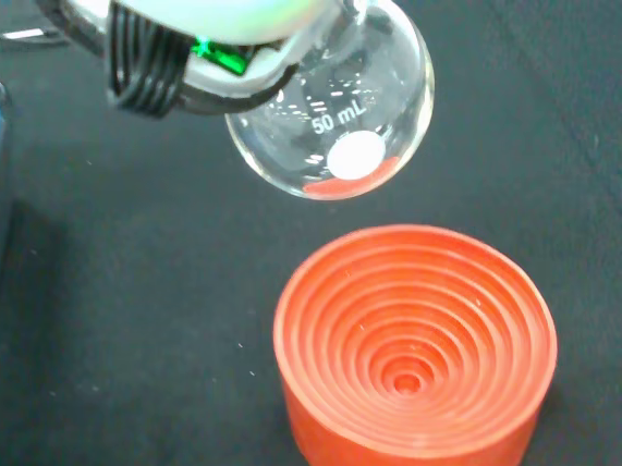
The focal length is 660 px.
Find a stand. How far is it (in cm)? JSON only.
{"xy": [415, 371], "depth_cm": 26.7}
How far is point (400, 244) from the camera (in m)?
0.262
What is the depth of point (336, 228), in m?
0.339
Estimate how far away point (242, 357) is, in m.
0.292
